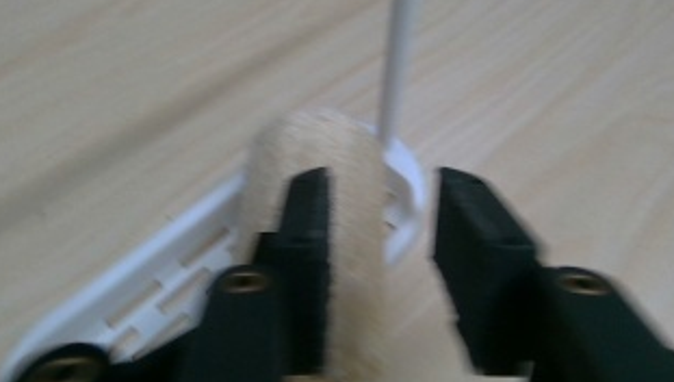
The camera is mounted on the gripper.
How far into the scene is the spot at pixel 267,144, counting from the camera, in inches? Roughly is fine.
6
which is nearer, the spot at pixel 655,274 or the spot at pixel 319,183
spot at pixel 319,183
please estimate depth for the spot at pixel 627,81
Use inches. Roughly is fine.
9
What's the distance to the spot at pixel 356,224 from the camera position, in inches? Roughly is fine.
5
